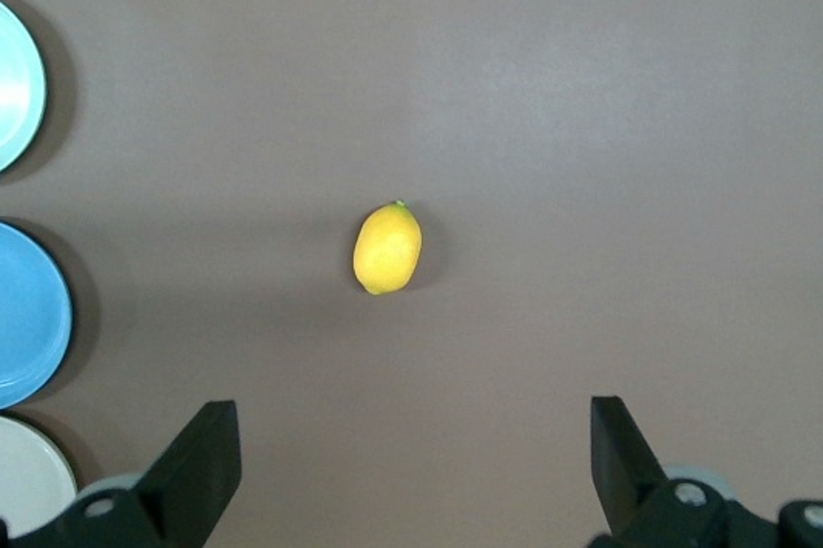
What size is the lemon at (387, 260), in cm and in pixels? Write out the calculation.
True size ≈ 8.4 cm
Edge pixels: (387, 204), (387, 292)
Size in pixels = 292 − 204 = 88 px
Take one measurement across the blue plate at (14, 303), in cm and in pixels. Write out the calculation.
True size ≈ 17.6 cm
Edge pixels: (15, 229), (15, 403)
Size in pixels = 403 − 229 = 174 px
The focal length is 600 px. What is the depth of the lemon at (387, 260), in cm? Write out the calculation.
Distance from the camera = focal length × true size ÷ size in pixels = 600 × 8.4 ÷ 88 = 57.3 cm
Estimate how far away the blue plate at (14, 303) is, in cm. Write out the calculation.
Distance from the camera = focal length × true size ÷ size in pixels = 600 × 17.6 ÷ 174 = 60.7 cm
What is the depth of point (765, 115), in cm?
61.5
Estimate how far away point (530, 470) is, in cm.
64.0
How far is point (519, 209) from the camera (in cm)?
61.8
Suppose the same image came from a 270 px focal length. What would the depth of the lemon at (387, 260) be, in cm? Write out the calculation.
Distance from the camera = focal length × true size ÷ size in pixels = 270 × 8.4 ÷ 88 = 25.8 cm
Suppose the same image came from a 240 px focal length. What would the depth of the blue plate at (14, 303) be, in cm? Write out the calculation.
Distance from the camera = focal length × true size ÷ size in pixels = 240 × 17.6 ÷ 174 = 24.3 cm
